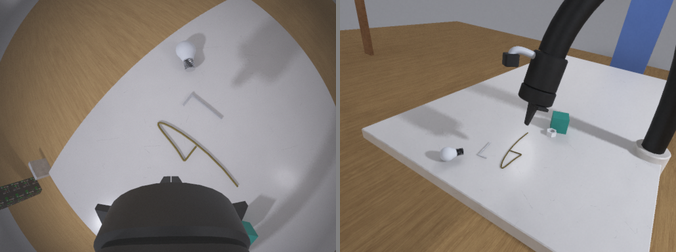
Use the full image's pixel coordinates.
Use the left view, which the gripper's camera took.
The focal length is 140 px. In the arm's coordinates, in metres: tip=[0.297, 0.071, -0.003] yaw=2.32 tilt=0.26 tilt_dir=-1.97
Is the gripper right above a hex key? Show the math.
Hex key: at (202, 104)
Spot straight below the gripper: (177, 156)
Error right in the picture ≈ 0.042 m
Error up in the picture ≈ 0.081 m
Picture right, in the arm's axes = (cos(yaw), sin(yaw)) = (cos(2.32), sin(2.32)) = (-0.681, 0.732)
Picture up, in the arm's axes = (-sin(yaw), cos(yaw)) = (-0.732, -0.681)
Move = error right · picture right + error up · picture up = 0.042 · (-0.681, 0.732) + 0.081 · (-0.732, -0.681) = (-0.088, -0.024) m
Target = tip + move = (0.297, 0.071) + (-0.088, -0.024) = (0.209, 0.047) m
Distance to move = √((-0.088)² + (-0.024)²) = 0.091 m
Lined up (within 0.02 m)? 0.091 ≥ 0.02, so no
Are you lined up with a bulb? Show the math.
Bulb: at (187, 54)
Spot straight below the gripper: (177, 156)
Error right in the picture ≈ 0.021 m
Error up in the picture ≈ 0.155 m
Picture right, in the arm's axes = (cos(yaw), sin(yaw)) = (cos(2.32), sin(2.32)) = (-0.681, 0.732)
Picture up, in the arm's axes = (-sin(yaw), cos(yaw)) = (-0.732, -0.681)
Move = error right · picture right + error up · picture up = 0.021 · (-0.681, 0.732) + 0.155 · (-0.732, -0.681) = (-0.128, -0.090) m
Target = tip + move = (0.297, 0.071) + (-0.128, -0.090) = (0.169, -0.019) m
Distance to move = √((-0.128)² + (-0.090)²) = 0.156 m
Lined up (within 0.02 m)? 0.156 ≥ 0.02, so no
